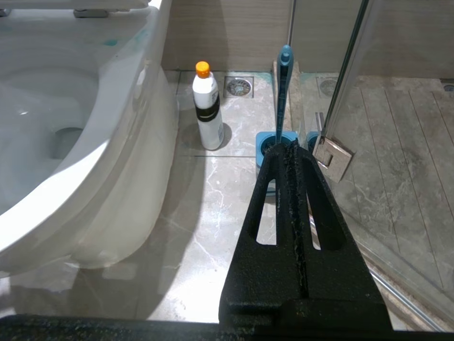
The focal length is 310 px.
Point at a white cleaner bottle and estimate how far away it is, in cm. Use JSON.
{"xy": [206, 97], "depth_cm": 69.5}
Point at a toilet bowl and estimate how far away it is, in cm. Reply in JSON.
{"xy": [64, 109], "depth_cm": 63.3}
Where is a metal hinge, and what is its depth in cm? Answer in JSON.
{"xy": [333, 158], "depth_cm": 51.2}
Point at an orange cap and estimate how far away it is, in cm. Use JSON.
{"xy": [204, 72], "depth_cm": 66.4}
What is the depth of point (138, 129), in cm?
48.7
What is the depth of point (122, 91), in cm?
44.1
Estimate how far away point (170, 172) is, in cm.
80.0
